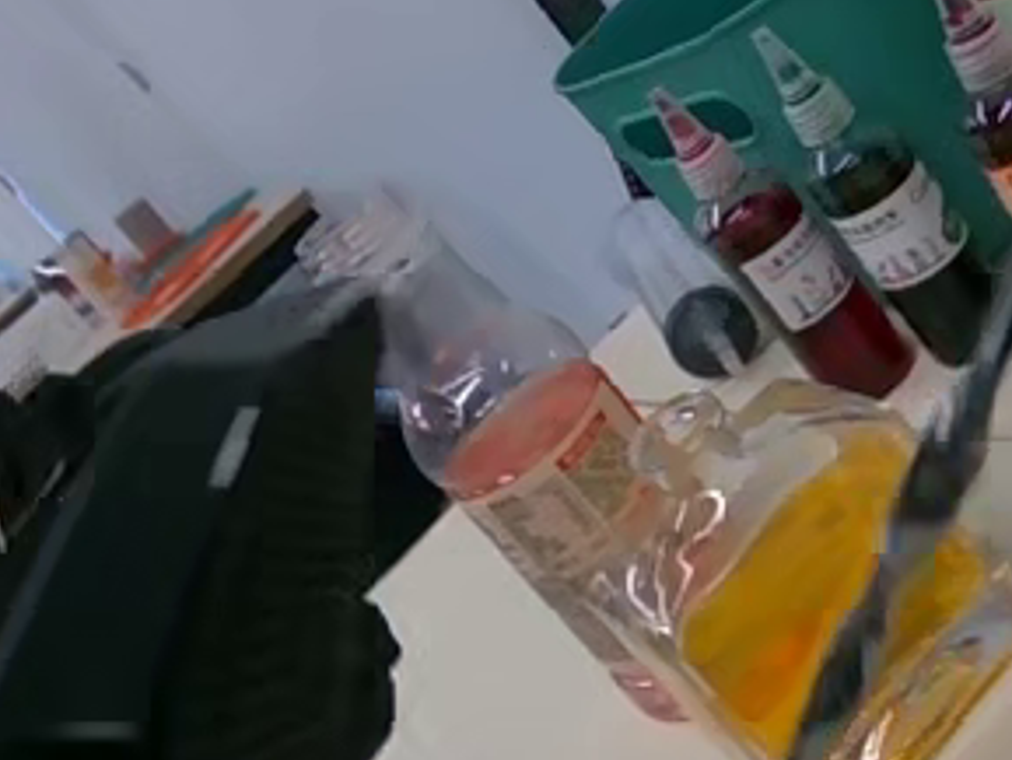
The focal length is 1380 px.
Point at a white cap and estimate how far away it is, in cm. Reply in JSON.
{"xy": [821, 113], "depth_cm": 47.4}
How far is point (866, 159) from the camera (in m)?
0.47
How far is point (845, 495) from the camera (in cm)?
35.8
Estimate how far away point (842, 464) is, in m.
0.36
